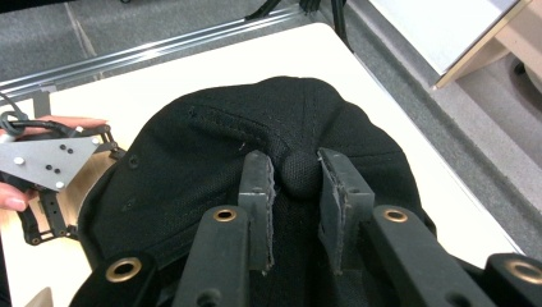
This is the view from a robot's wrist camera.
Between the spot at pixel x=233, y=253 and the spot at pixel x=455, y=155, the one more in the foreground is the spot at pixel x=233, y=253.
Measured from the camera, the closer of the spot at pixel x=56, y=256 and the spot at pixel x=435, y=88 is the spot at pixel x=56, y=256.
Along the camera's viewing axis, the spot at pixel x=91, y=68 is one thousand one hundred fifty-seven millimetres out.
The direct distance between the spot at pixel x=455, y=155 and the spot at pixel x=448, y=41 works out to five hundred twenty millimetres.
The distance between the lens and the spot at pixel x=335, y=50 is five hundred forty-two millimetres.
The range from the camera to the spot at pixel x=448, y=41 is one thousand two hundred fifty-seven millimetres.
